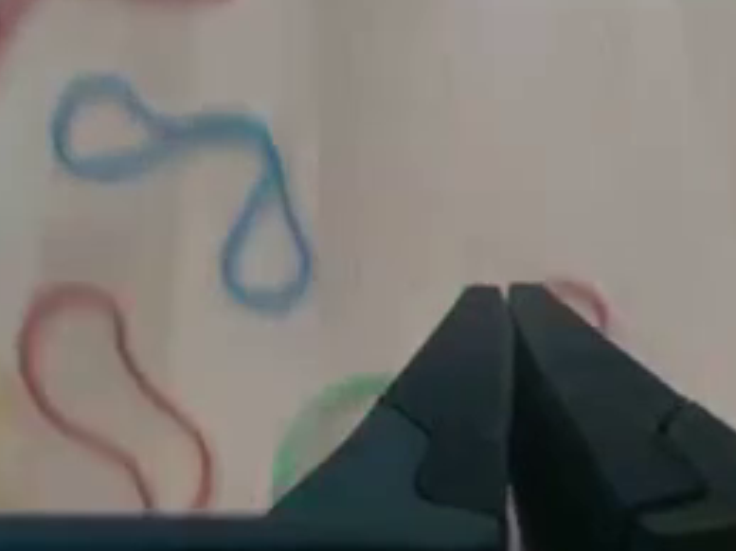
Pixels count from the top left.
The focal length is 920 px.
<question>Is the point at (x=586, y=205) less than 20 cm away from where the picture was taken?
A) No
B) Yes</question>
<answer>A</answer>
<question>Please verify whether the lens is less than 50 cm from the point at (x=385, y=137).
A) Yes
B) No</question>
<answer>A</answer>
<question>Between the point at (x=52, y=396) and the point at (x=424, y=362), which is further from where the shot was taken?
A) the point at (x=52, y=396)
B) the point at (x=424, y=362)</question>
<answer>A</answer>
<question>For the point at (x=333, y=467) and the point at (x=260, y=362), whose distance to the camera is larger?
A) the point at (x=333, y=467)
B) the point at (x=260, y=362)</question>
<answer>B</answer>
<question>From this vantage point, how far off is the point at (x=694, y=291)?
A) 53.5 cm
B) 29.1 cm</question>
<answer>B</answer>
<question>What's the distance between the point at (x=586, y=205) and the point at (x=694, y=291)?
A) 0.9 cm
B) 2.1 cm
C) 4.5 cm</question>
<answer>C</answer>
